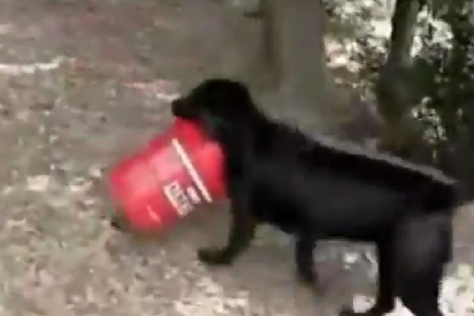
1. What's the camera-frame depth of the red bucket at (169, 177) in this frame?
Approx. 11.4 feet
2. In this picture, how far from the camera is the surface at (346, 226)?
Approx. 11.1 feet
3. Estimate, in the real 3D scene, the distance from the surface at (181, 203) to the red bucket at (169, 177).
Approx. 0.3 feet
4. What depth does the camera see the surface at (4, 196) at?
Approx. 12.3 feet
